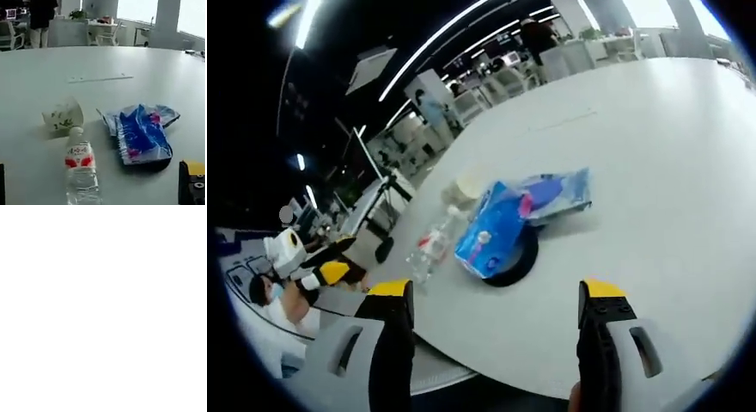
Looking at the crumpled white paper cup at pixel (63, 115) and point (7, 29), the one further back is point (7, 29).
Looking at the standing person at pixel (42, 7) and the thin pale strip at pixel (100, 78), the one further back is the standing person.
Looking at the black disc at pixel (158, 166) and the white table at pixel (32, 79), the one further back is the white table.
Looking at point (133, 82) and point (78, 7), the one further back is point (78, 7).
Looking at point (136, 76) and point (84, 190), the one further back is point (136, 76).
